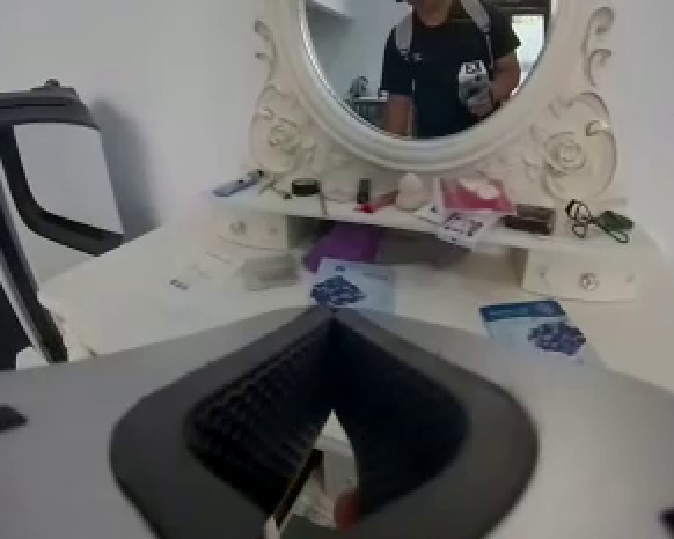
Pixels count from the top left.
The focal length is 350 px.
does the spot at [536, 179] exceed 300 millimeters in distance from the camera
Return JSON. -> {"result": true}
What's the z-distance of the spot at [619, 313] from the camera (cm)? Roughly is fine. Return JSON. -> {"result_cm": 42}
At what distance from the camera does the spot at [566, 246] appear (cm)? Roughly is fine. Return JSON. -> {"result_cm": 41}
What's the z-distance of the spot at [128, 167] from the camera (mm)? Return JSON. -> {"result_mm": 856}
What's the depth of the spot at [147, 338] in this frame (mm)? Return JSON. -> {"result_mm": 420}
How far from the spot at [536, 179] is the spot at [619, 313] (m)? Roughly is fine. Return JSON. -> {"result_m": 0.23}
